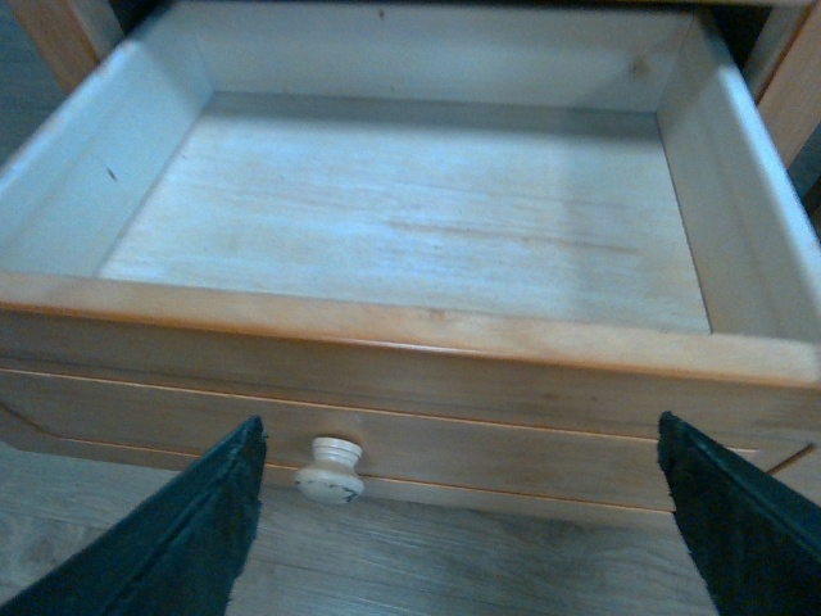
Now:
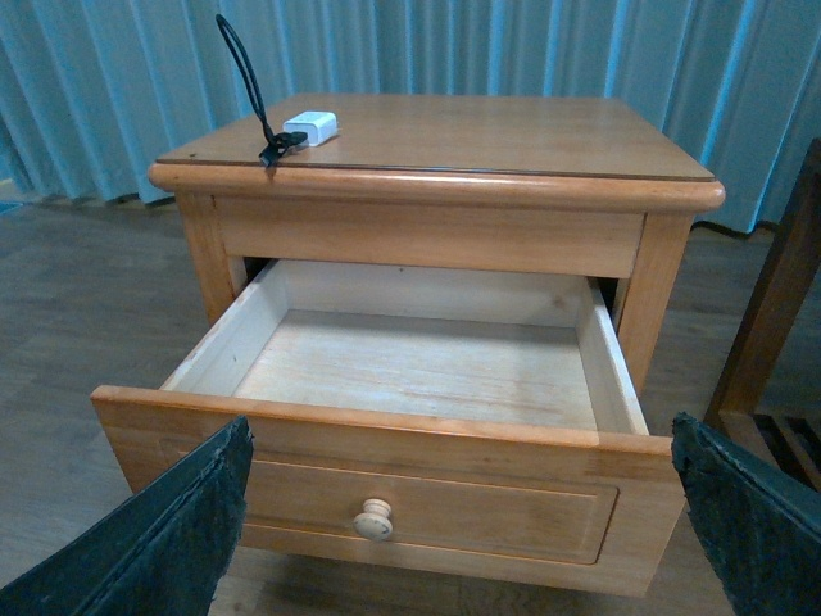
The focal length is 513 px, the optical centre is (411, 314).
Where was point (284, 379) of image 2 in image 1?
[203, 205]
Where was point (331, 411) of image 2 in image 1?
[213, 300]
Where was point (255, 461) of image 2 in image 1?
[103, 381]
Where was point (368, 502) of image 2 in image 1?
[320, 443]
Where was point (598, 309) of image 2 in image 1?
[725, 74]
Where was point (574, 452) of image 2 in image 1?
[750, 392]
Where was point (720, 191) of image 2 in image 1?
out of view
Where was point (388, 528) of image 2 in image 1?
[355, 491]
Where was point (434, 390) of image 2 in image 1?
[437, 218]
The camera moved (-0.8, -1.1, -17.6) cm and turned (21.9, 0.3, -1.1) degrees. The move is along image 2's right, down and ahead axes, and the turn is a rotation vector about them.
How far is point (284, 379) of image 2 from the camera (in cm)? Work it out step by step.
In image 1: (203, 205)
Lens distortion: small
With the camera's turn undone = (203, 205) rotated by (-21.9, -0.3, 1.1) degrees = (202, 400)
Disparity in x = 202 - 284 = -82 px
Pixels from centre = 202 - 411 = -209 px
Depth = (focal length * move right - pixels from centre * move ahead) / disparity = (513 * (-0.8) - (-209) * (-17.6)) / (-82) = (-410.4 - 3678.4) / (-82) = -4088.8 / (-82) = 49.9 cm
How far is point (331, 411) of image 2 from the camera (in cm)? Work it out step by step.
In image 1: (213, 300)
Lens distortion: small
With the camera's turn undone = (213, 300) rotated by (-21.9, -0.3, 1.1) degrees = (195, 500)
Disparity in x = 195 - 331 = -136 px
Pixels from centre = 195 - 411 = -216 px
Depth = (focal length * move right - pixels from centre * move ahead) / disparity = (513 * (-0.8) - (-216) * (-17.6)) / (-136) = (-410.4 - 3801.6) / (-136) = -4212 / (-136) = 31.0 cm
